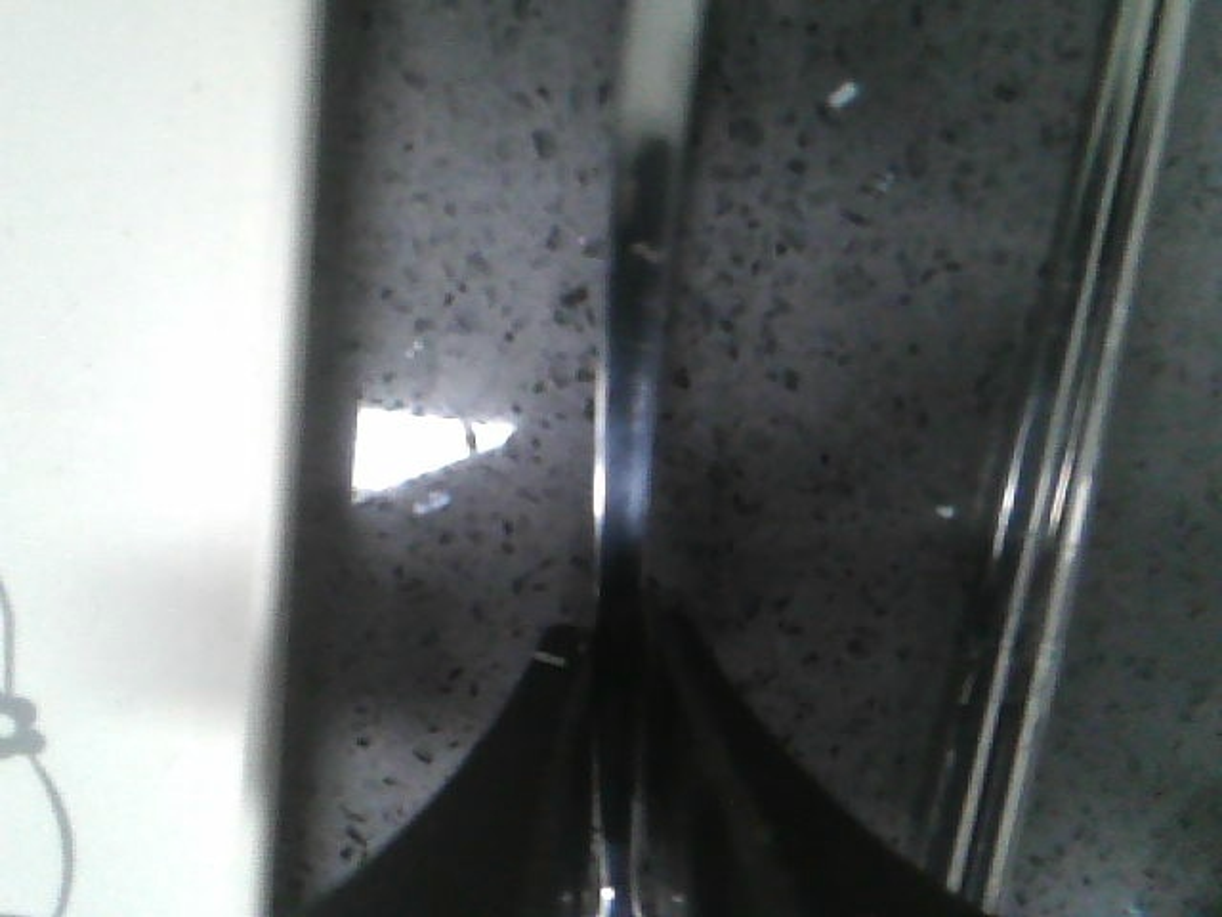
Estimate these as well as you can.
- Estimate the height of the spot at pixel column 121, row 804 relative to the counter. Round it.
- Around 0 cm.
